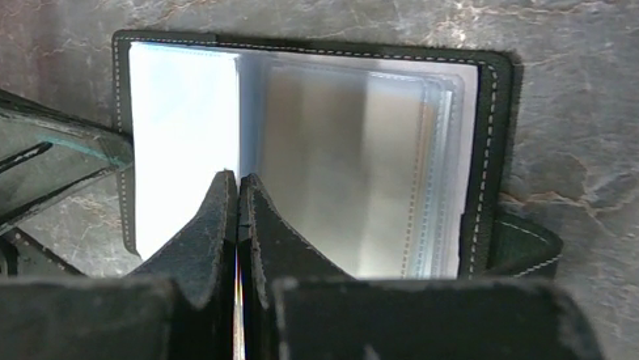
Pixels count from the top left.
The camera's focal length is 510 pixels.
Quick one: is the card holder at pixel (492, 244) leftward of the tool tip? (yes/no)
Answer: no
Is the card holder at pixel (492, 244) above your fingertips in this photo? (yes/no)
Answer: no
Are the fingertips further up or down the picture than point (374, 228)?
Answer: up
